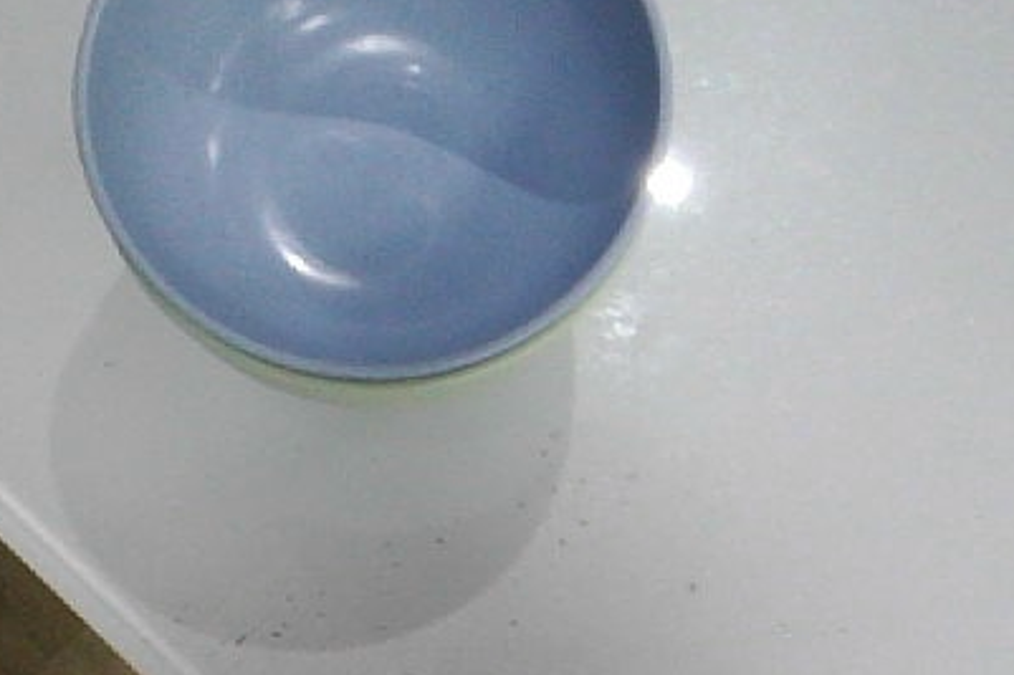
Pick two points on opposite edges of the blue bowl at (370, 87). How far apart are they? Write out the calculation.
Physical size ≈ 13.2 cm
Opposite edges: (77, 125), (658, 125)
Size in the image = 658 - 77 = 581 px
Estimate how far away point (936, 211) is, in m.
0.36
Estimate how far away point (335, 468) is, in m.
0.33
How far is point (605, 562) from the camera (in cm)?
32.3
